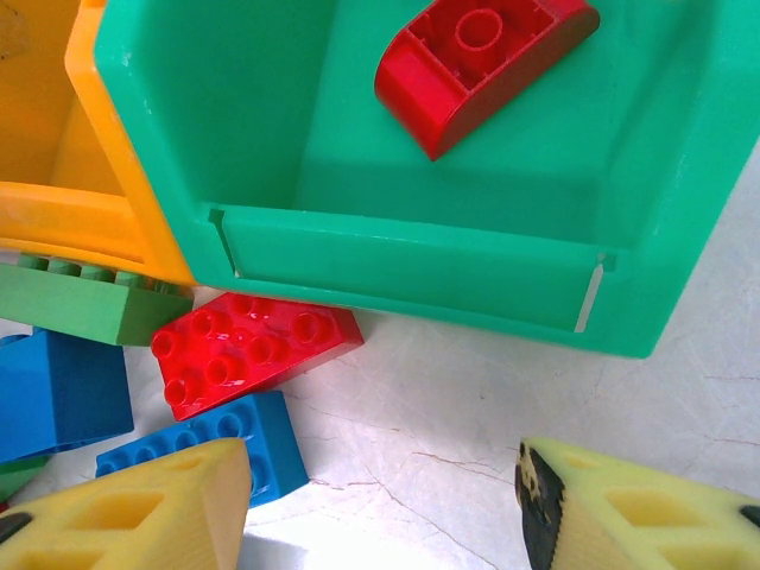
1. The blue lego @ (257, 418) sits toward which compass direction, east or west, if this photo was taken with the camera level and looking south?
east
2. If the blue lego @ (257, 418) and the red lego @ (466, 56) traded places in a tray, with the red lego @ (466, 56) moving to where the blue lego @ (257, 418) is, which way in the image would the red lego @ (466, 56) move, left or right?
left
